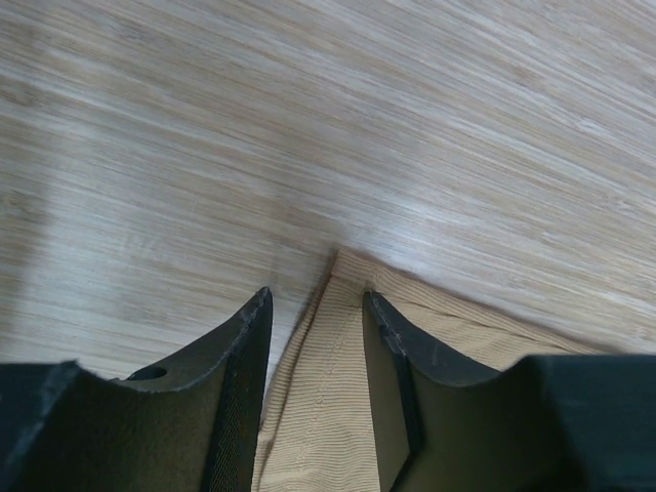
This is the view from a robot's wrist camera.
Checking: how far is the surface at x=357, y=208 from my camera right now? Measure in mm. About 149 millimetres from the camera.
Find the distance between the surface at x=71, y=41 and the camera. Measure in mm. Around 117 millimetres.
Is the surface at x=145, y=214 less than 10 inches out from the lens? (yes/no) Yes
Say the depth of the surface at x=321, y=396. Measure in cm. Close to 17.2 centimetres.
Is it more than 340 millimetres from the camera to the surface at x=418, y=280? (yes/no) No
